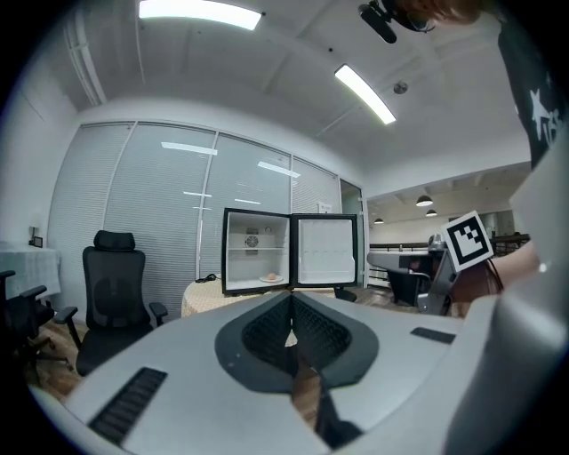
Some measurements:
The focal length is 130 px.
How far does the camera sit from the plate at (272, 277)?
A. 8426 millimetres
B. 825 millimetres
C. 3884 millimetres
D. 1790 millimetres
B
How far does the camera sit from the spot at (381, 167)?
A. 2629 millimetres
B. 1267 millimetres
A
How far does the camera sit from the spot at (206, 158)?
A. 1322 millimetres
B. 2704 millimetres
A
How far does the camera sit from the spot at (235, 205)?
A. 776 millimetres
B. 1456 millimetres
B
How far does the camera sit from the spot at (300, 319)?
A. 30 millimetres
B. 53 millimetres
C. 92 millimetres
C
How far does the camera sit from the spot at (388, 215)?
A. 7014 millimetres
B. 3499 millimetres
B
